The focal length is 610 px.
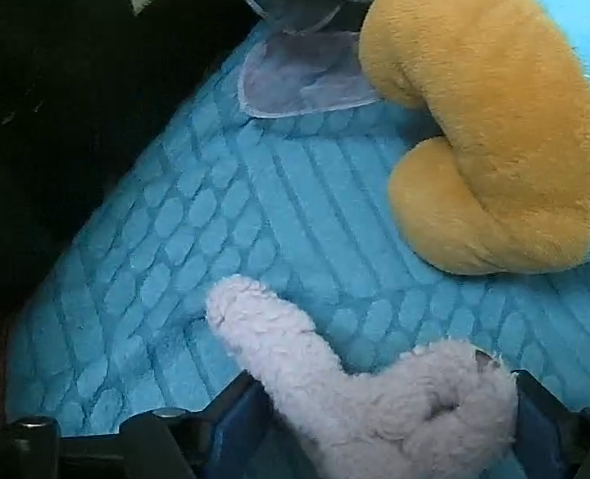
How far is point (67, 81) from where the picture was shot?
0.18m

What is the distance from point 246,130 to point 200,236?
0.05 m

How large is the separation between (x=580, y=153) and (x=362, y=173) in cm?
9.3

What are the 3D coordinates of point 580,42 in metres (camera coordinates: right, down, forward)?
(0.069, -0.049, 0.134)

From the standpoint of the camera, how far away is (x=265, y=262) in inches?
7.86

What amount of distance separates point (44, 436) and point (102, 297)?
4.04 inches

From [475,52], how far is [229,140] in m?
0.10

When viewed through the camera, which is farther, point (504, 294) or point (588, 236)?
point (504, 294)

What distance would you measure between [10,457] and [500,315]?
0.16 m

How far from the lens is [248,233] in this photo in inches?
8.01

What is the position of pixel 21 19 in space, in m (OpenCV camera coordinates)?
(-0.077, -0.059, 0.150)

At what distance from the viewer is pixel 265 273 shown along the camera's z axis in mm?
198

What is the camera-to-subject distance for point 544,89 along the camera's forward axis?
0.13 meters

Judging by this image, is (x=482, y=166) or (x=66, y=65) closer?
(x=482, y=166)

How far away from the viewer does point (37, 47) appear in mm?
160

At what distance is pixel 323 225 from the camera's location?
20.7 centimetres

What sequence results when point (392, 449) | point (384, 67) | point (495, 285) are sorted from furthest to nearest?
point (495, 285), point (384, 67), point (392, 449)

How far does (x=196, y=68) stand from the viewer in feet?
0.75

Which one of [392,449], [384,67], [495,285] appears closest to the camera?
[392,449]

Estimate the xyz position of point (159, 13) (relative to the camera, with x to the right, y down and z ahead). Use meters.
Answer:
(-0.051, -0.081, 0.209)

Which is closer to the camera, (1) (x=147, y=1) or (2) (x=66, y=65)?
(2) (x=66, y=65)

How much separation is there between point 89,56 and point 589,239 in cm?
15.8

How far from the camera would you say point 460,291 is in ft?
0.65
